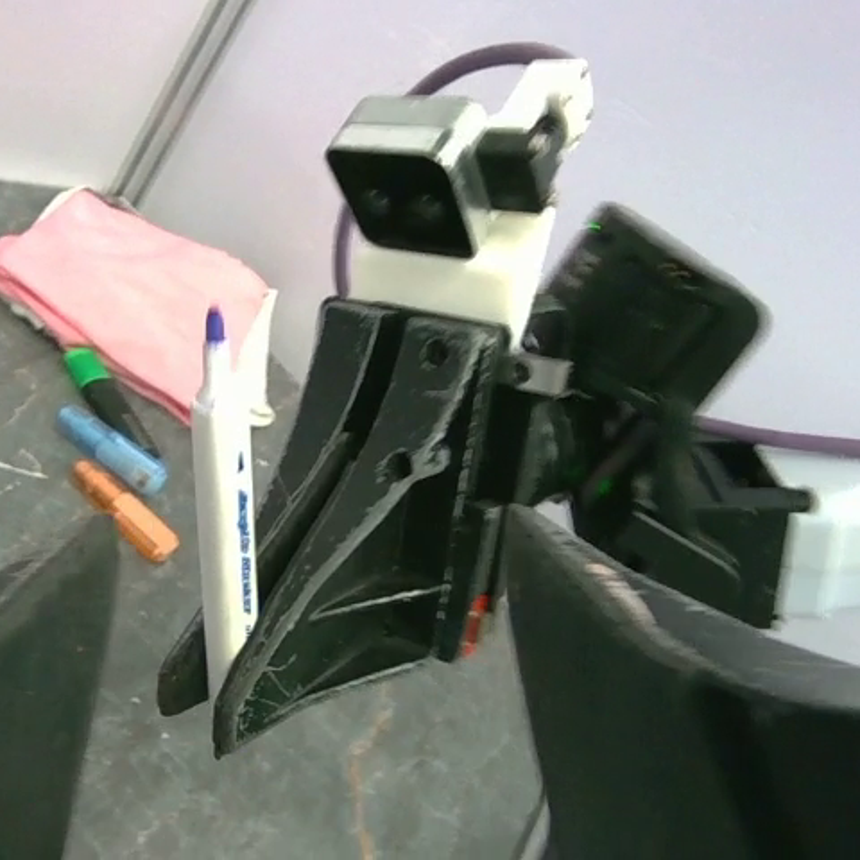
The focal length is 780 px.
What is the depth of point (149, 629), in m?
0.451
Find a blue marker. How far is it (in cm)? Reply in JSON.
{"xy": [99, 439], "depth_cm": 52.1}
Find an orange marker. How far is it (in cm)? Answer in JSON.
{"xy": [147, 533], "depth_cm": 48.8}
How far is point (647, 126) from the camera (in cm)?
63.0
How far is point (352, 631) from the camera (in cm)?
22.0
